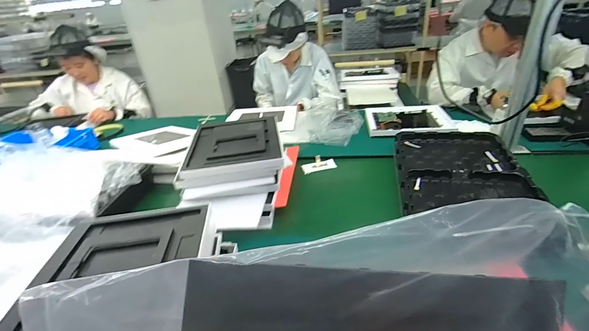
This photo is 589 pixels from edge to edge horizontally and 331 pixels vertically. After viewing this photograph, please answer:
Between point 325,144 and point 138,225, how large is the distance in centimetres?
67.8

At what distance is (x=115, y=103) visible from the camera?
1555 millimetres

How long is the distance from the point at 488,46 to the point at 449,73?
0.185 m

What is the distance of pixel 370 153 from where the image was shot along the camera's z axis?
3.245 feet

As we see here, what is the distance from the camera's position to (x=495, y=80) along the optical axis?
4.306 feet

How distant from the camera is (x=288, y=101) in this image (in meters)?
1.592

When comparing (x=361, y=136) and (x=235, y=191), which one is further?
(x=361, y=136)

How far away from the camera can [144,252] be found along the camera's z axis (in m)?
0.491

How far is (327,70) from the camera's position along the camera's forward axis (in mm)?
1479

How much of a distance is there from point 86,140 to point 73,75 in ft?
1.869

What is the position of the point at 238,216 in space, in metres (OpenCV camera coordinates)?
(-0.130, 0.118, 0.692)

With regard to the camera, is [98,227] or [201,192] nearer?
[98,227]

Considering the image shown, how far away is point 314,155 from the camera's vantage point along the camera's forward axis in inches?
40.11

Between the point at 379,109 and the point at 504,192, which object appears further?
the point at 379,109

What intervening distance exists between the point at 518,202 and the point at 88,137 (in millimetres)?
1351

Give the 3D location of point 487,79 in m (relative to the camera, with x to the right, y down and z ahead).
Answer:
(0.867, -0.385, 1.340)

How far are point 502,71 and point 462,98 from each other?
259 mm

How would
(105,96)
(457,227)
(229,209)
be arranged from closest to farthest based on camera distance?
(457,227)
(229,209)
(105,96)

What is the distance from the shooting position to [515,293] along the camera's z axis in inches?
7.91

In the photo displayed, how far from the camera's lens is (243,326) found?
202 millimetres

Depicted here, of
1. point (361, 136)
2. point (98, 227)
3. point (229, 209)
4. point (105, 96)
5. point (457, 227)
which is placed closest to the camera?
point (457, 227)

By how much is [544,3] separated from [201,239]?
99.6cm

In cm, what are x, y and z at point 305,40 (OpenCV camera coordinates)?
(4.7, -56.4, 133.8)
